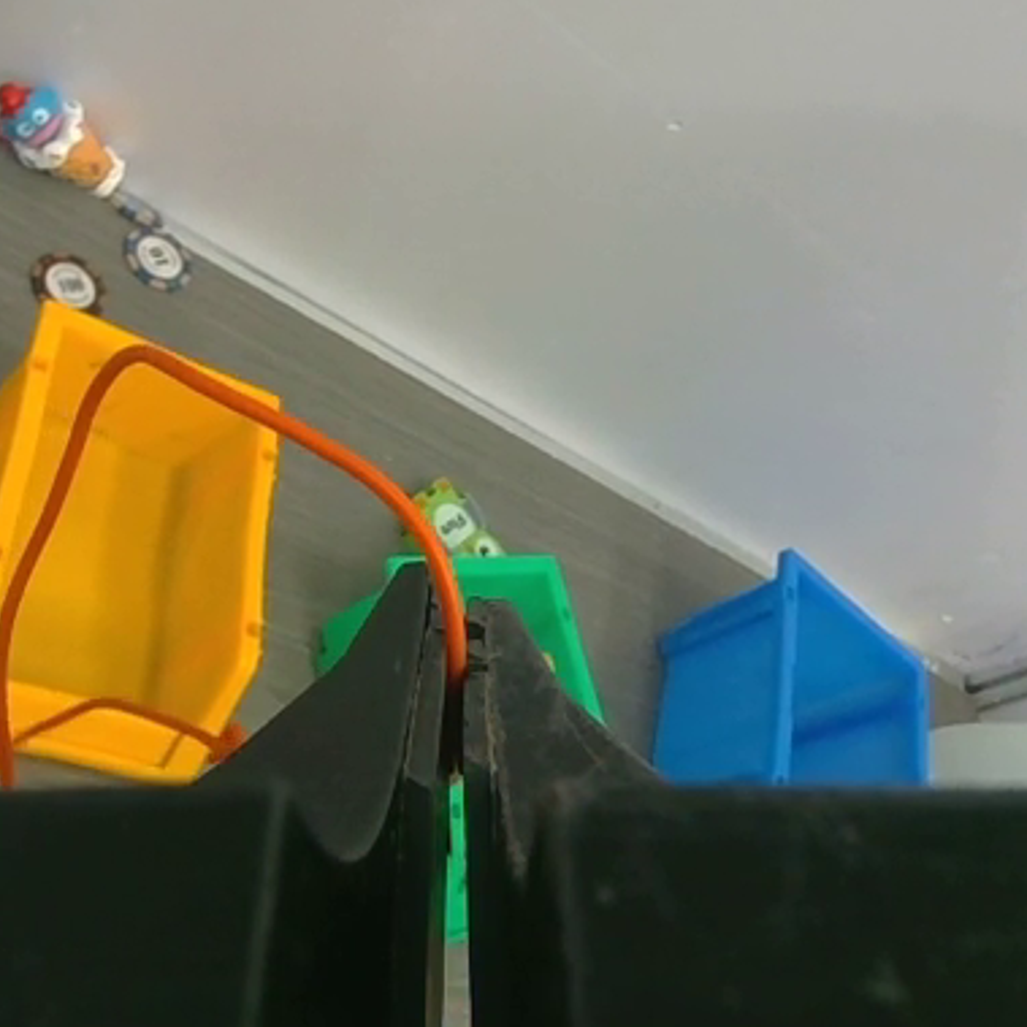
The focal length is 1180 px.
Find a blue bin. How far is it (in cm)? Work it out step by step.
Pixel: (835, 703)
Edges: (664, 664), (921, 670)
Size in pixels = sqrt((921 - 664)**2 + (670 - 664)**2) = 257 px
Physical size ~ 17.9 cm
Depth = focal length * physical size / size in pixels = 1180 * 17.9 / 257 = 82.2 cm
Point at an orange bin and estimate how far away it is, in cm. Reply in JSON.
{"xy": [139, 621], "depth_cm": 55.2}
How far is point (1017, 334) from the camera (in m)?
0.74
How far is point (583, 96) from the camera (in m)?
0.61
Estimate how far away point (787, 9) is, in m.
0.57
